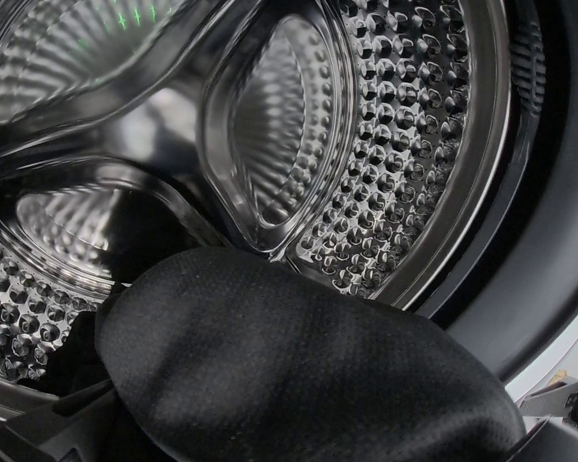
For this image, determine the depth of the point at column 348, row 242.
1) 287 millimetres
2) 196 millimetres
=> 1)
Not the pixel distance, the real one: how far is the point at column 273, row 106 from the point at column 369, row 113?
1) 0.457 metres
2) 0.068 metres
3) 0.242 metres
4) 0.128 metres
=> 4)
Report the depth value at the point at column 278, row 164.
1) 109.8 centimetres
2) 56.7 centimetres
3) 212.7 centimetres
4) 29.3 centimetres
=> 4)
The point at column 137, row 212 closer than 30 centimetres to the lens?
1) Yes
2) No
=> 1)
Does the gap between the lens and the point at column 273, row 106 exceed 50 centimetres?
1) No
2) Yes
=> 1)
